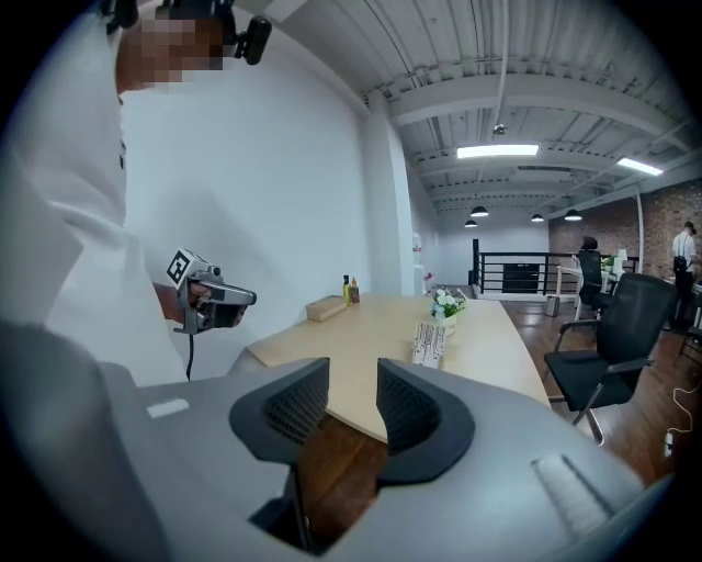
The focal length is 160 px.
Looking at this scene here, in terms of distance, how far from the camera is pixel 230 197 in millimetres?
564

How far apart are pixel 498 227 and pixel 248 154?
18.941 feet

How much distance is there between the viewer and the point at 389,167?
1412mm

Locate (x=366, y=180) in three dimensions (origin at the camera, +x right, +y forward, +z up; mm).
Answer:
(142, 1495, 963)

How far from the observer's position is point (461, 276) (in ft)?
15.129

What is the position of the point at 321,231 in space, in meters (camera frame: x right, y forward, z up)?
(-0.194, 1.020, 0.299)

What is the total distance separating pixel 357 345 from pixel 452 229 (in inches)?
209.21

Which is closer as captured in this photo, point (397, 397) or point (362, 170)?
point (397, 397)

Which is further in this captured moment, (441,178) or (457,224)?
(457,224)

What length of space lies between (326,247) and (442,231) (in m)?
4.926

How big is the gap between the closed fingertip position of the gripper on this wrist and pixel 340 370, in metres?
0.433

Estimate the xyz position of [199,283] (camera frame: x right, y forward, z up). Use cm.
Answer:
(-28.3, 24.2, -1.0)

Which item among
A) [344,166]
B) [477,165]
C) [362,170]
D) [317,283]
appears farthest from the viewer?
[477,165]

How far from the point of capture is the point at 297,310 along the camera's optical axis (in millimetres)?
873

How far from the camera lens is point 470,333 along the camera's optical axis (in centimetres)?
58.3

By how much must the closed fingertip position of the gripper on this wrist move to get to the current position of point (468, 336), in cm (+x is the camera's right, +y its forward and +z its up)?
(47.0, 45.4, -17.8)

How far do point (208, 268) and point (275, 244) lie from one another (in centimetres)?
49.7

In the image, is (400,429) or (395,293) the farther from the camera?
(395,293)

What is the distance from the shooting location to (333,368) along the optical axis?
19.11 inches

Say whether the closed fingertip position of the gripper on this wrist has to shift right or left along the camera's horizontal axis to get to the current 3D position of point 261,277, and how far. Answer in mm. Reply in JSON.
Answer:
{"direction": "left", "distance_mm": 409}

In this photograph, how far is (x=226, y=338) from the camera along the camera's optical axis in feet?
1.845

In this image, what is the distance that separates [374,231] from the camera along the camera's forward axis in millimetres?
1609

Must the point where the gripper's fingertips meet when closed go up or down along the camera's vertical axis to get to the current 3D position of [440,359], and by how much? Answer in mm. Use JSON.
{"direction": "down", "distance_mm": 199}

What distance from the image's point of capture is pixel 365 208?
146.9 centimetres

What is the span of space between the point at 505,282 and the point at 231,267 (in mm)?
5276

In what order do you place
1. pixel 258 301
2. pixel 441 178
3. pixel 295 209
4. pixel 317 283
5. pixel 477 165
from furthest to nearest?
pixel 441 178
pixel 477 165
pixel 317 283
pixel 295 209
pixel 258 301

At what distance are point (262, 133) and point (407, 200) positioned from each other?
5.263ft
